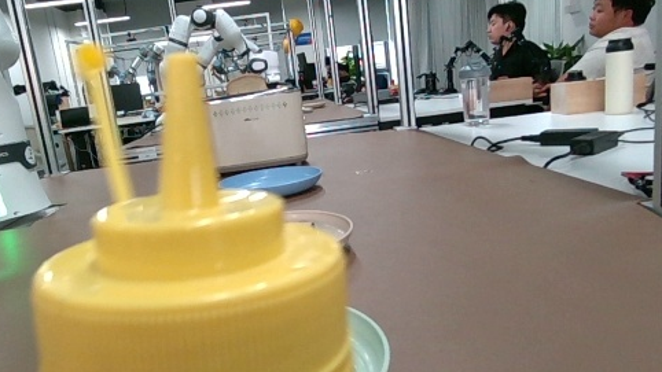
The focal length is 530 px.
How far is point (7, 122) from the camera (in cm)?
101.7
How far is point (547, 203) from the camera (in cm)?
69.7
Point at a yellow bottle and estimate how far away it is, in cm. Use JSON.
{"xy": [197, 369], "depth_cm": 8.8}
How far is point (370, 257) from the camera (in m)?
0.58
